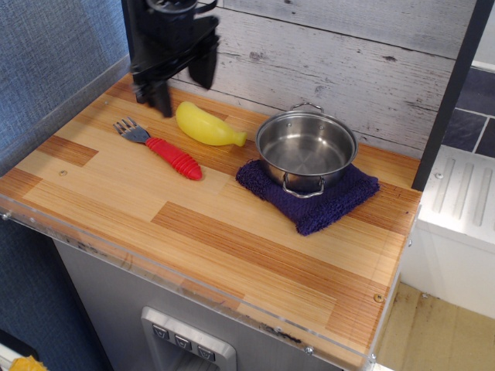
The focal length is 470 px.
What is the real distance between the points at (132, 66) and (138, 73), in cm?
0.9
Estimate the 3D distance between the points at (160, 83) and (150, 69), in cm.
1.5
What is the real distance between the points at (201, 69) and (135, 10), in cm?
8.6
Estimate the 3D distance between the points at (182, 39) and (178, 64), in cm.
3.1
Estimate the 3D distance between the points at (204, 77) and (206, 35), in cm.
4.3
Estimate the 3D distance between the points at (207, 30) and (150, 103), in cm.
8.6
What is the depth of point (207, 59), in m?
0.433
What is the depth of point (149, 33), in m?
0.396
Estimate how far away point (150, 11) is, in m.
0.374
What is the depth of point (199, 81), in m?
0.467
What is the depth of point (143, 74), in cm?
39.5
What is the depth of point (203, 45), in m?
0.430
